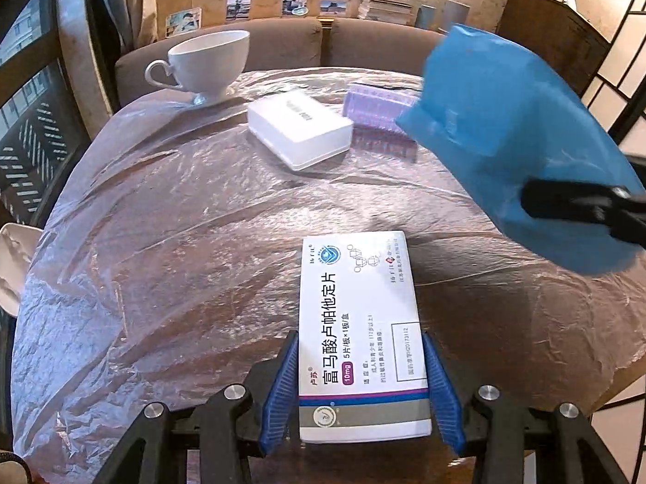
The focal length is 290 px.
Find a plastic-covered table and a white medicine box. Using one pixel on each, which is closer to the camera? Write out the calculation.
Plastic-covered table: pixel (178, 257), depth ~ 14.3 cm
White medicine box: pixel (360, 335), depth ~ 10.1 cm
Comparison: 10.1 < 14.3
Answer: white medicine box
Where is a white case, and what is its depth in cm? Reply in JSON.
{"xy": [300, 128], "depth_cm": 17.0}
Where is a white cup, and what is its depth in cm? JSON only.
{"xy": [210, 61], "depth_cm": 16.9}
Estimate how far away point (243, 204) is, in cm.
16.8
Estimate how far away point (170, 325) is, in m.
0.12
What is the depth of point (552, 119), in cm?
7.3
